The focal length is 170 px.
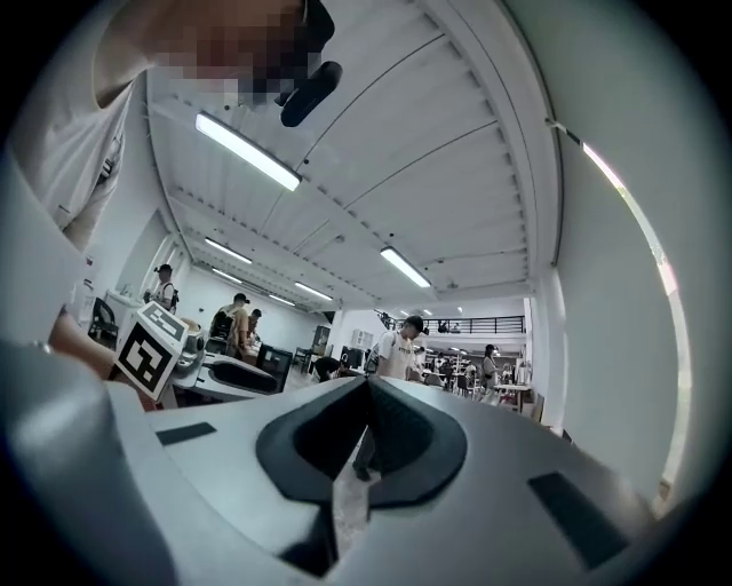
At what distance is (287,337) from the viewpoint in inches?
193.23

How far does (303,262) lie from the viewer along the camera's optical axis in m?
3.785

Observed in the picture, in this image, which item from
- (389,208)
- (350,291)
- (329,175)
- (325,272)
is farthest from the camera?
(350,291)

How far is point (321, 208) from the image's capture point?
199.6cm

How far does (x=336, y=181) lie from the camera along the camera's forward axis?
1.732 m

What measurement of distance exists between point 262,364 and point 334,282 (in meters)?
2.872

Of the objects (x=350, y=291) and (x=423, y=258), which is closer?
(x=423, y=258)

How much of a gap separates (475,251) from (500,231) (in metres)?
0.506

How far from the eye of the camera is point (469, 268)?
8.944ft

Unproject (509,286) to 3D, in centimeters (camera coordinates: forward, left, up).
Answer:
(276.6, -267.2, 9.4)

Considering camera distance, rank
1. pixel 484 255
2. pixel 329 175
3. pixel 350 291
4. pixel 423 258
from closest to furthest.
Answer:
pixel 329 175 < pixel 484 255 < pixel 423 258 < pixel 350 291

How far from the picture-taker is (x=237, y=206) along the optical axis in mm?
2328

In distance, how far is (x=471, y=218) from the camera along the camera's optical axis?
5.839ft

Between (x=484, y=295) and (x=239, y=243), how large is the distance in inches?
219.32

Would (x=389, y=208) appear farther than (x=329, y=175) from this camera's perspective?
Yes

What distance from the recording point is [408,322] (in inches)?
70.96

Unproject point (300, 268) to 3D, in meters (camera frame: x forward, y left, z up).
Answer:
(4.139, 1.714, 0.582)

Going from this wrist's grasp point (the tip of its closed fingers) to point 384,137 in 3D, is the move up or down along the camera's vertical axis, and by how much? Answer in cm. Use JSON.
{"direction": "up", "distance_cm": 137.7}

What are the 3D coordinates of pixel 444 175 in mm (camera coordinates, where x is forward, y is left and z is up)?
(1405, -724, 1113)

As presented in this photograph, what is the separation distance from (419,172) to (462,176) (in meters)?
0.423

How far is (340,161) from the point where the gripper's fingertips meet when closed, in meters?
1.964

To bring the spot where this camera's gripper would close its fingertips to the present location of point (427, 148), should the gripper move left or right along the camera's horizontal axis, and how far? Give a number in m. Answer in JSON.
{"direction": "right", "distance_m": 0.511}

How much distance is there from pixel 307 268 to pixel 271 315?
2.075 metres

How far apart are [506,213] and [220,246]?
5.232 m

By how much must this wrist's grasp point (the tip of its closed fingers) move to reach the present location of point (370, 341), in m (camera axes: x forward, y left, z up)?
(4.825, -0.041, -1.404)

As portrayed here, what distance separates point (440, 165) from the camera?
4.335 feet

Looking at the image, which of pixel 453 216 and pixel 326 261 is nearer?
pixel 453 216
